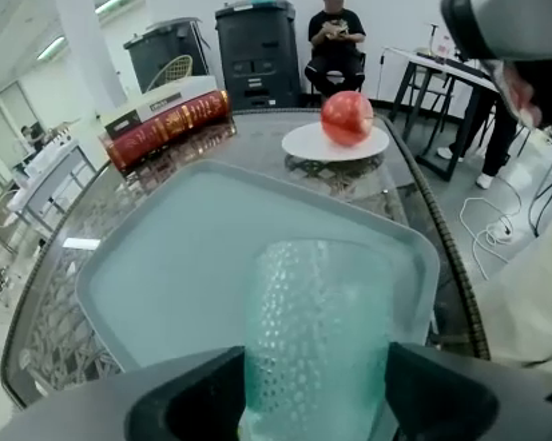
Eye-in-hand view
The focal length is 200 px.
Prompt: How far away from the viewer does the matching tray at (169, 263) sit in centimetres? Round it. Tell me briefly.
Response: From the viewpoint of this photo, the matching tray at (169, 263) is 21 cm away.

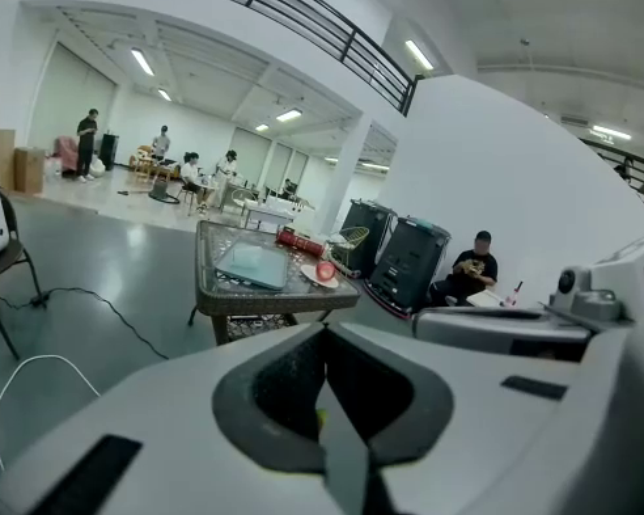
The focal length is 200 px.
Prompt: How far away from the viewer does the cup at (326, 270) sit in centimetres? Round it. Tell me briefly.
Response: From the viewpoint of this photo, the cup at (326, 270) is 77 cm away.

